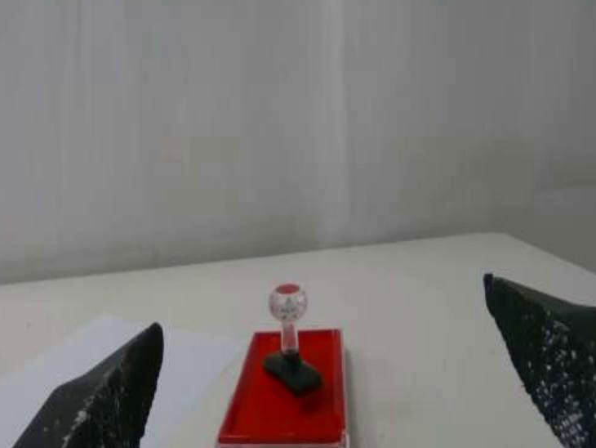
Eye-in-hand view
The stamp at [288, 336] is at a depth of 12.2 inches.
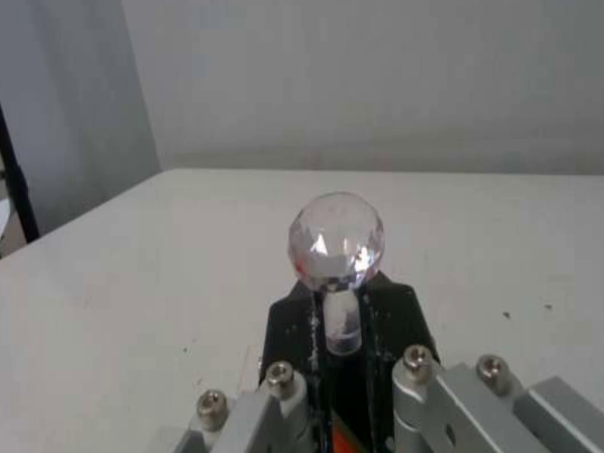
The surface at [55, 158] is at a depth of 30.3 inches.
